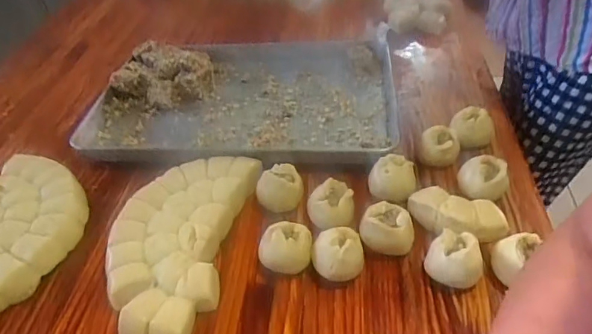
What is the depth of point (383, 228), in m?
0.685
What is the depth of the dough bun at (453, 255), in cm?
67.4
